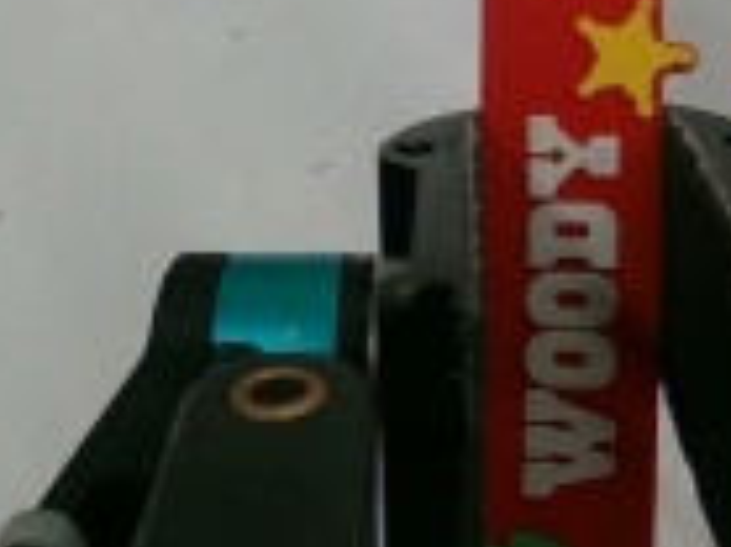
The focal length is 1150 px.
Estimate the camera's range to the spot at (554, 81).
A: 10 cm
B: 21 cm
A
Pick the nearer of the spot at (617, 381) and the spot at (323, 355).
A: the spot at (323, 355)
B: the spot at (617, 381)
A
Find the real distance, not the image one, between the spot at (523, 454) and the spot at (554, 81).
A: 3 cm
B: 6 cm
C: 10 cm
A
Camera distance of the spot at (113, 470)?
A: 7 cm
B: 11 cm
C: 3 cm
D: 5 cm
A
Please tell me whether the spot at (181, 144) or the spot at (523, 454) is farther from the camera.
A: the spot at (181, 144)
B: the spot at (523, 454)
A
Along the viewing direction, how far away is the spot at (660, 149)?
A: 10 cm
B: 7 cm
A
